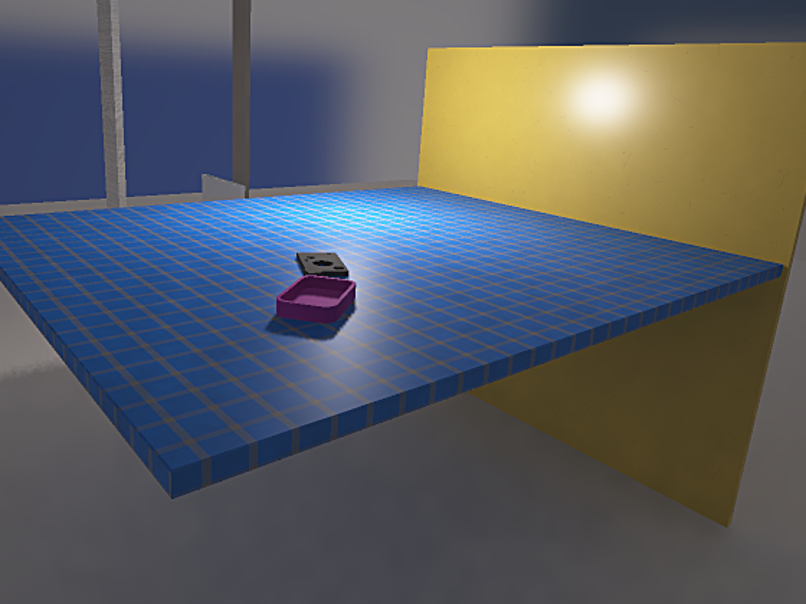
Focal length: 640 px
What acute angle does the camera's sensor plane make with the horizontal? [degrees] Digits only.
71

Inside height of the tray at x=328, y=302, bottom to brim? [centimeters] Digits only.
2

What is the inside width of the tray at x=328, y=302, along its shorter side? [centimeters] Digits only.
8

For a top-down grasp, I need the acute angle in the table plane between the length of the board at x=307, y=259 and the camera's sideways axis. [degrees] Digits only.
74

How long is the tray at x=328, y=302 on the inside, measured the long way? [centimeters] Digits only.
13

